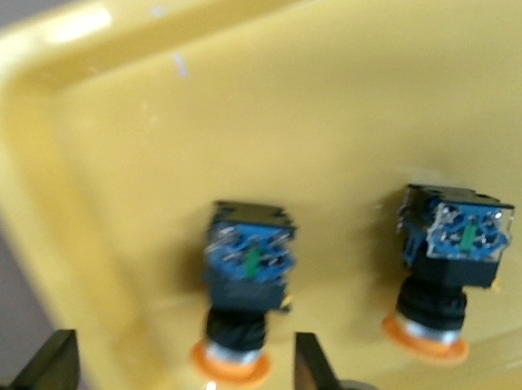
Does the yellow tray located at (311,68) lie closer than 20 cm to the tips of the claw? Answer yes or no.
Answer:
Yes.
